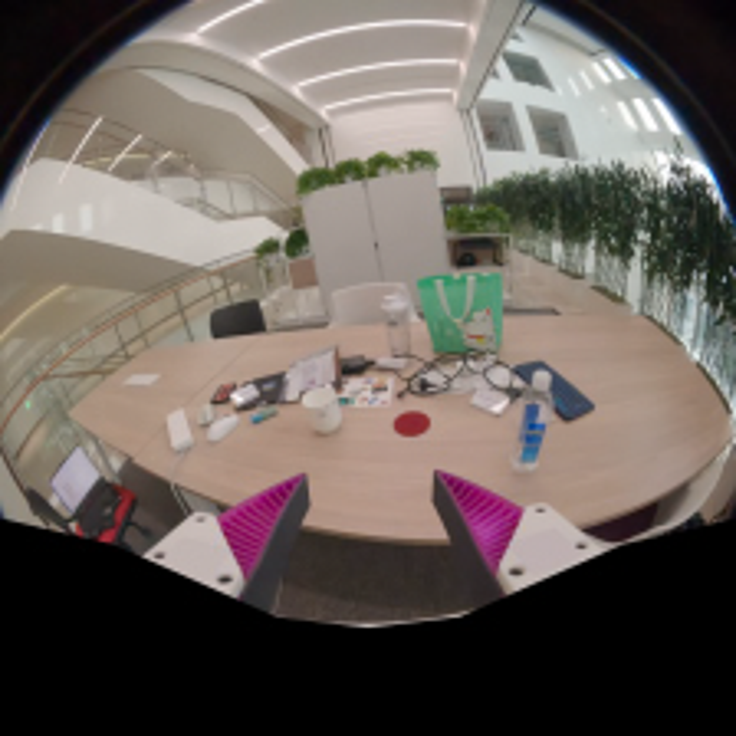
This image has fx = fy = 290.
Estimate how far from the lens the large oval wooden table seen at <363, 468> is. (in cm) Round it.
roughly 59 centimetres
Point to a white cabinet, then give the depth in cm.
<369, 225>, 286 centimetres
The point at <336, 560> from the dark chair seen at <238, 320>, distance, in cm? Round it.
roughly 171 centimetres
